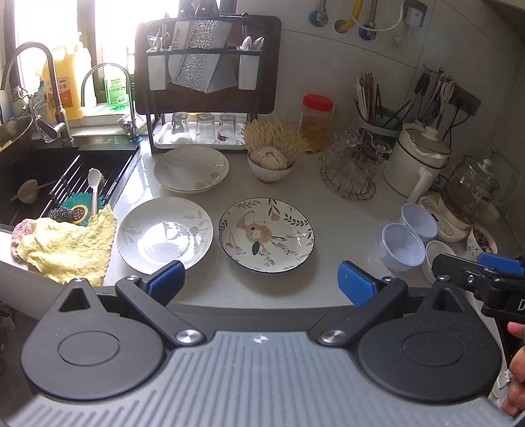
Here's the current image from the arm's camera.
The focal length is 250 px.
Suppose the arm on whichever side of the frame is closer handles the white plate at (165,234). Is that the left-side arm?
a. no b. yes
b.
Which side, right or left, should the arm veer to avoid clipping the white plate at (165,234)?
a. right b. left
a.
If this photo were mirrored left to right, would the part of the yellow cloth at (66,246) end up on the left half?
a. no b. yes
a.
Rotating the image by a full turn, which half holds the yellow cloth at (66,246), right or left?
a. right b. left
b.
